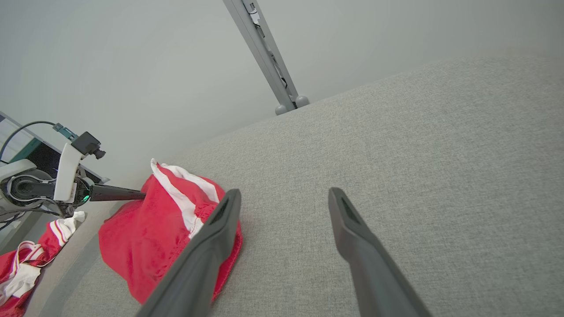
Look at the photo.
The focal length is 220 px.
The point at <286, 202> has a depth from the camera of 250 millimeters.
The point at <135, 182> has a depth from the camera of 495 millimeters.
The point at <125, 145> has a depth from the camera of 853 millimeters.
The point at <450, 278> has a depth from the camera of 146 millimeters.
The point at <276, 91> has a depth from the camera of 660 millimeters.
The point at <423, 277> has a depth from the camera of 153 millimeters.
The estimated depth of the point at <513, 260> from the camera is 136 millimeters.
